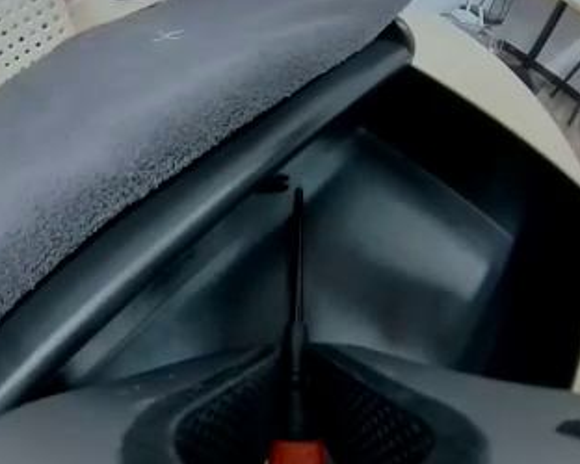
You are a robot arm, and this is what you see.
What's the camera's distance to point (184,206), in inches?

Around 2.7in.

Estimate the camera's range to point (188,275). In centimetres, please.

The camera is 12.2cm from point (188,275).

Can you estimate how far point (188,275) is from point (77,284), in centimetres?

Around 6.6cm.

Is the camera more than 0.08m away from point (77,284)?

Nope.

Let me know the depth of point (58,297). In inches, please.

2.1in.

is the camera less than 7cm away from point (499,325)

Nope.

